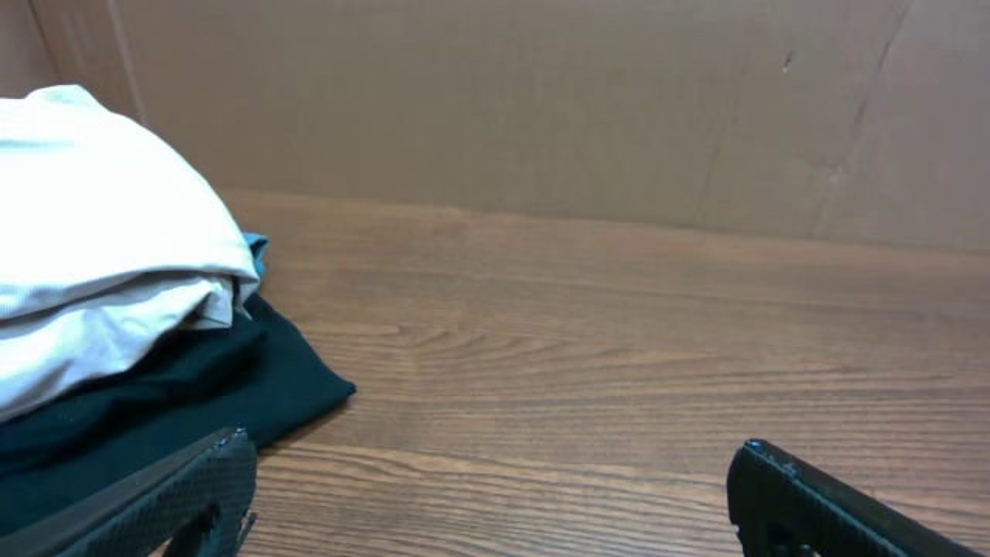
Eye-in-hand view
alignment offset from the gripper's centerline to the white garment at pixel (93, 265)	7.3 inches to the left and 0.9 inches down
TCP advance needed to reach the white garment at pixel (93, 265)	5.4 inches
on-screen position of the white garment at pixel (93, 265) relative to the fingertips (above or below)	above
